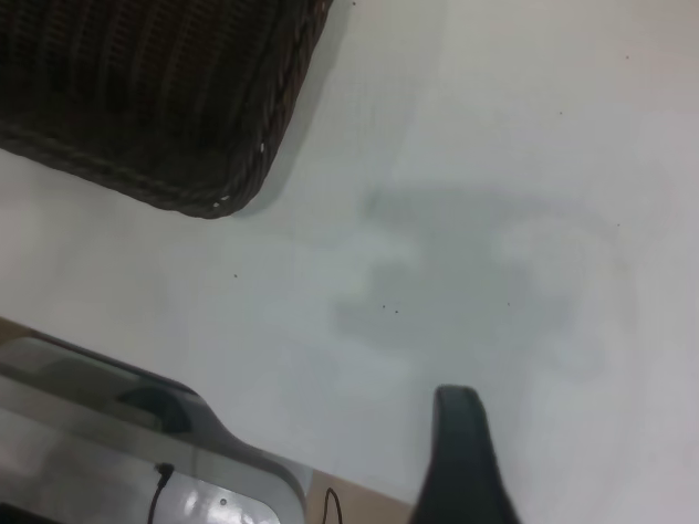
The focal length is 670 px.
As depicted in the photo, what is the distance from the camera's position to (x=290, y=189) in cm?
47.3

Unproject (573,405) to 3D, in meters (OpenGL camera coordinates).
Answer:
(0.159, -0.102, -0.482)

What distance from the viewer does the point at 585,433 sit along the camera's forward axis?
0.483 meters

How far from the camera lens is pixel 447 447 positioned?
0.102m

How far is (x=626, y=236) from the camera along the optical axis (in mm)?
475

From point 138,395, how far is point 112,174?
640 millimetres

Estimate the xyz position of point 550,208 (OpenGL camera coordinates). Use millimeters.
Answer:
(140, 37, -473)

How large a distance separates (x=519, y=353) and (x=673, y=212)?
0.471ft

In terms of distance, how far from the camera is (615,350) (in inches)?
18.88

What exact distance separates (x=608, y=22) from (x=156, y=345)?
385 mm

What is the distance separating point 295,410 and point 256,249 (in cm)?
11.9

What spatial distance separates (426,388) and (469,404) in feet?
1.219

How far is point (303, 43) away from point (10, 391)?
26.25 inches

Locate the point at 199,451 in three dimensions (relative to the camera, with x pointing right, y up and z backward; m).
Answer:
(-0.187, -0.237, -0.839)

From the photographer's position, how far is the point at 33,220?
47.4cm

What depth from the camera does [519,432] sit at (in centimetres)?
48.3

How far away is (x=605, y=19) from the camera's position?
18.33 inches

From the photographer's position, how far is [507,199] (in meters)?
0.473
